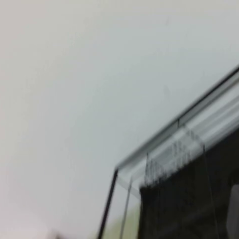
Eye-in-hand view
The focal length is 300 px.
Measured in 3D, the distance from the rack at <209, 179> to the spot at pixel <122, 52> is 31.2 cm.
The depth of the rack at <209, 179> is 58.4 cm.
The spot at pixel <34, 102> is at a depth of 71.4 cm.
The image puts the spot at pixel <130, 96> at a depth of 68.5 cm.
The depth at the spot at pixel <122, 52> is 63.0 cm.
